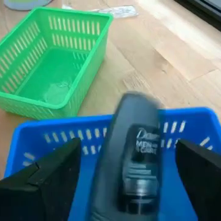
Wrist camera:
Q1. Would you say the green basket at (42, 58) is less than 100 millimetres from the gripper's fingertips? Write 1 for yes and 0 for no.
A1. 0

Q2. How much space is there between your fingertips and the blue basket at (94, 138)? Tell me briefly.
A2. roughly 65 millimetres

